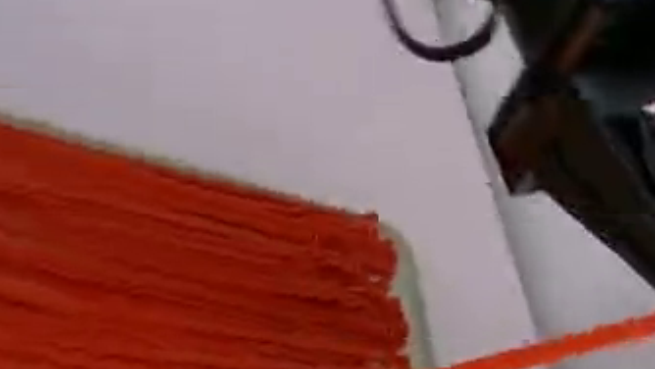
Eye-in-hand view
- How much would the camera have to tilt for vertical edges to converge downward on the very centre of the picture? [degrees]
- 52 deg
